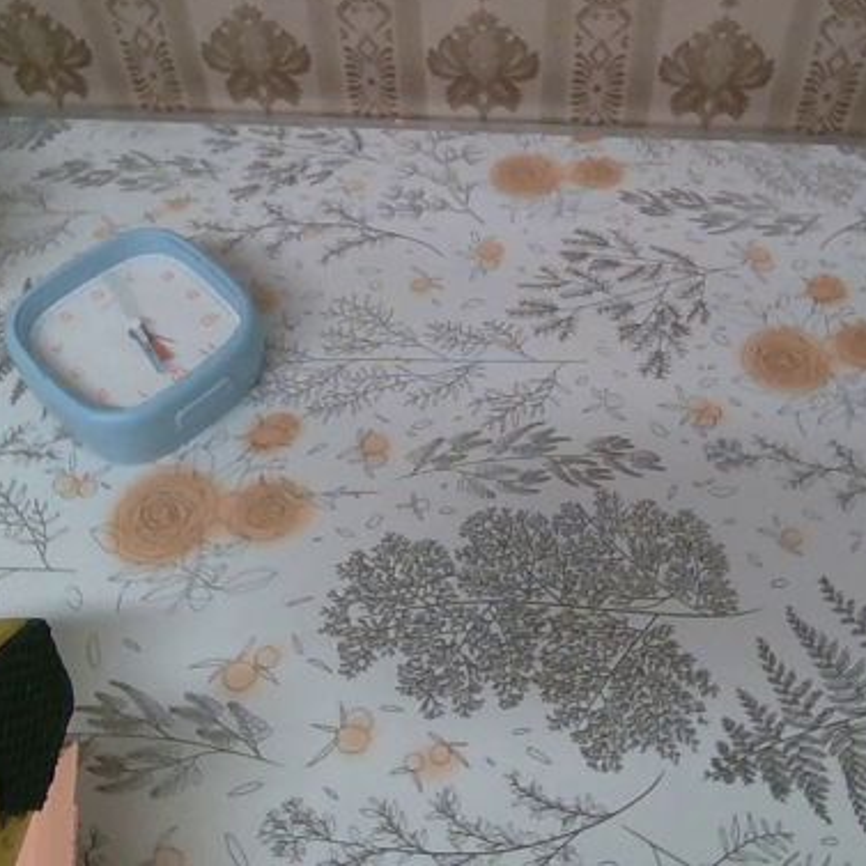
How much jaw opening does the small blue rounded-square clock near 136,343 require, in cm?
9.1 cm.
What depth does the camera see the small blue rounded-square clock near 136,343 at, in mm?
385 mm.
